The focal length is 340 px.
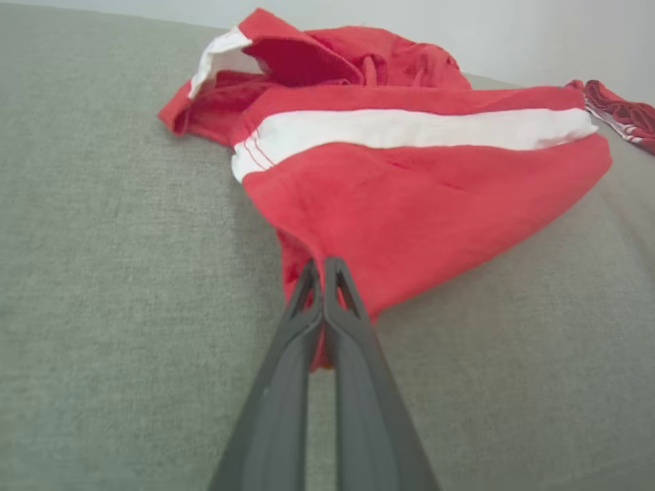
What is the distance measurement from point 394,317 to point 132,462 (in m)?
0.11

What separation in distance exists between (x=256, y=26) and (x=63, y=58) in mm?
155

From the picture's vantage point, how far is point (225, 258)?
0.15 metres

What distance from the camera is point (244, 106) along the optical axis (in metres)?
0.19

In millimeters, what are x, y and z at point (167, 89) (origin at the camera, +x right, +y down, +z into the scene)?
(-107, -104, 214)

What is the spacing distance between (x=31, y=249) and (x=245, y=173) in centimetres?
9.6

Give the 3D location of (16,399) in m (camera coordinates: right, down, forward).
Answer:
(-0.103, 0.051, 0.103)

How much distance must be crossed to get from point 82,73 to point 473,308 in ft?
0.92

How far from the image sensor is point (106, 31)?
0.27m

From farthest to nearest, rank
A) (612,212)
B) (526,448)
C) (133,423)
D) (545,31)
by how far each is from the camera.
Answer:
(545,31)
(612,212)
(526,448)
(133,423)

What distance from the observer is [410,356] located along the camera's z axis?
0.481 ft

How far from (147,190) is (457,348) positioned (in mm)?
165

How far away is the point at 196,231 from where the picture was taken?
15.3 centimetres

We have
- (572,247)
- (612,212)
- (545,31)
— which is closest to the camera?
(572,247)

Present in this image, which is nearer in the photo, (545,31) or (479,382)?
(479,382)

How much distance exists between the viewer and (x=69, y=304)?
12.3 centimetres

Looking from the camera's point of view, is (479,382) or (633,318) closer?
(479,382)

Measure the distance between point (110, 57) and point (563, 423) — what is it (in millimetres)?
351

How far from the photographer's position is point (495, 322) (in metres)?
0.17

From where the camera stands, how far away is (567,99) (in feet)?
0.86

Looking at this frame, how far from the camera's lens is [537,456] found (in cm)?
13.7

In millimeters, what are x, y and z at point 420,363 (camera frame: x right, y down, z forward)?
(40, 51, 146)

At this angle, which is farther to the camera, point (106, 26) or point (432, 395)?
point (106, 26)
